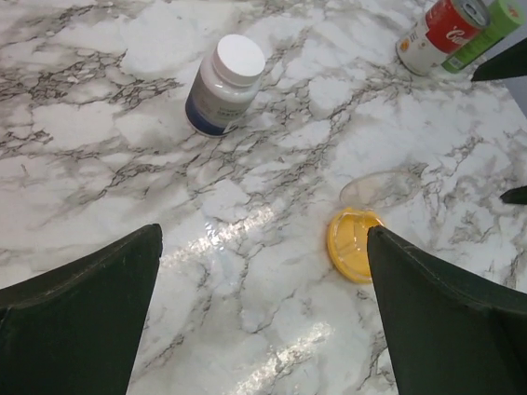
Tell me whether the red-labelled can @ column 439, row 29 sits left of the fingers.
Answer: No
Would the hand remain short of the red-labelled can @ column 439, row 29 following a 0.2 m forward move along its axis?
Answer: Yes
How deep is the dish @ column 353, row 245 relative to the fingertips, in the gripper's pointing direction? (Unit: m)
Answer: About 0.105 m
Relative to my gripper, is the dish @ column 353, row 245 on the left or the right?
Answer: Right
